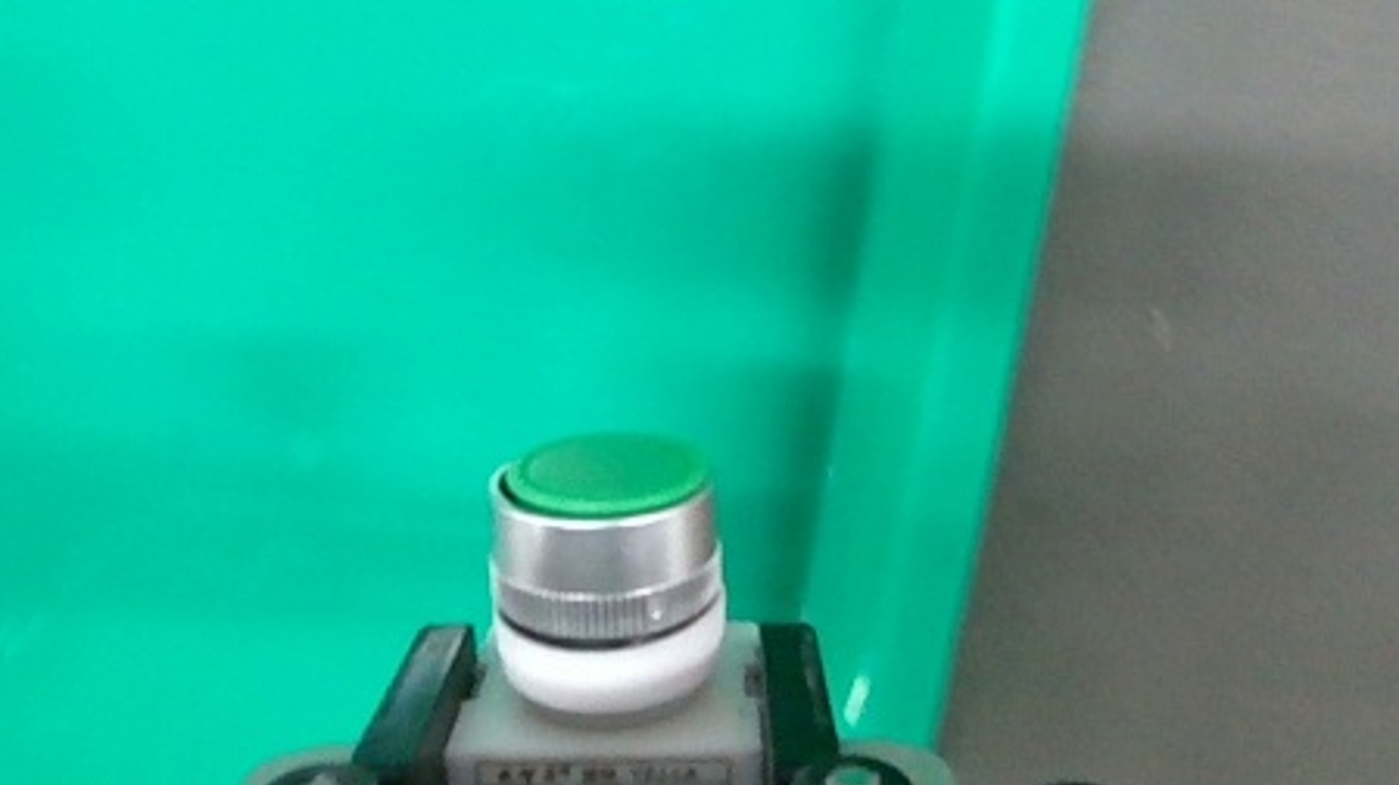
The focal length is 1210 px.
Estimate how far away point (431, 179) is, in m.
0.229
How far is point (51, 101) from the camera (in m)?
0.225
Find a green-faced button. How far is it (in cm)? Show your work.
Position in the image: (584, 478)
Endpoints: (506, 483), (704, 467)
Size in the image = sqrt((704 - 506)^2 + (483 - 467)^2) = 199 px
True size ≈ 2.4 cm
Depth = focal length * true size / size in the image = 1210 * 2.4 / 199 = 14.6 cm
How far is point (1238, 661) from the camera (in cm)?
26.1
